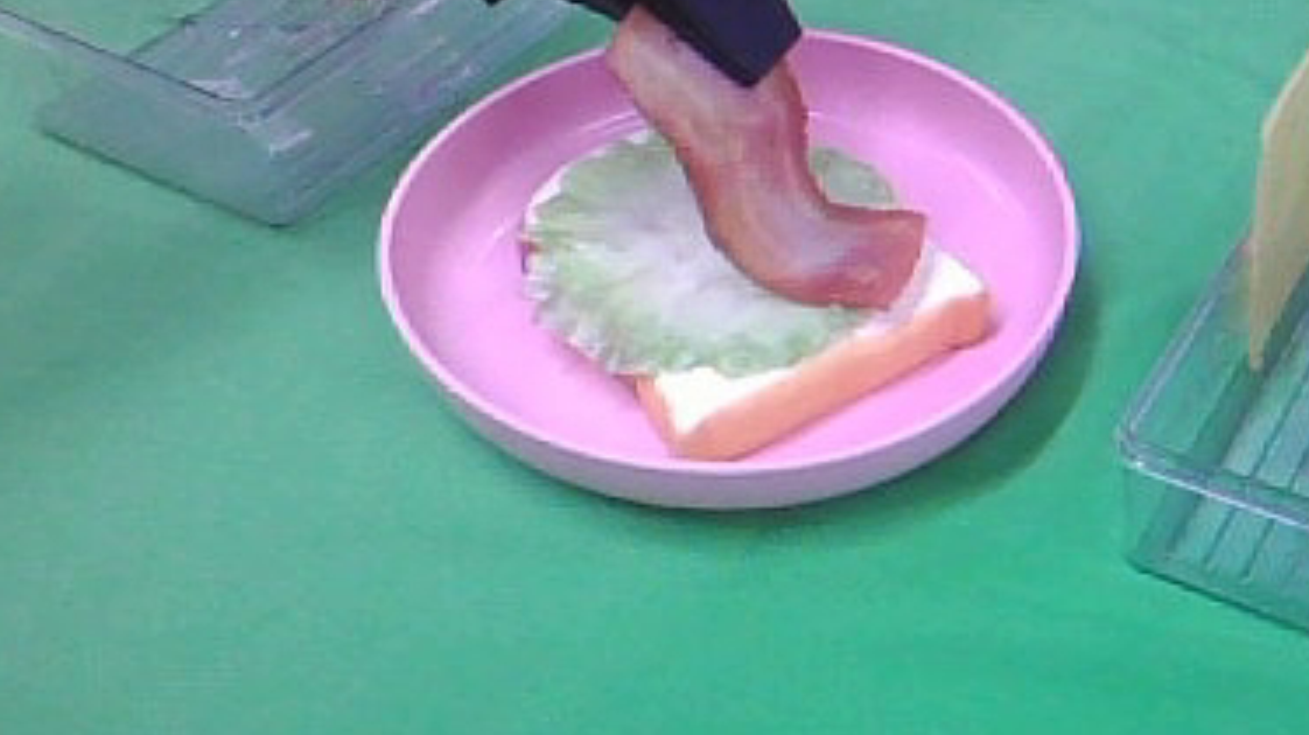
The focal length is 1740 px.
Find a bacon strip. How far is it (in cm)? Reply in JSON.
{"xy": [810, 246], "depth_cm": 50.0}
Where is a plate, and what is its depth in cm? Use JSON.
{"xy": [964, 159], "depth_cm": 56.3}
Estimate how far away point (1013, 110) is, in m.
0.55
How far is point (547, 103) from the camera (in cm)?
56.9
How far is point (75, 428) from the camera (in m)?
0.50
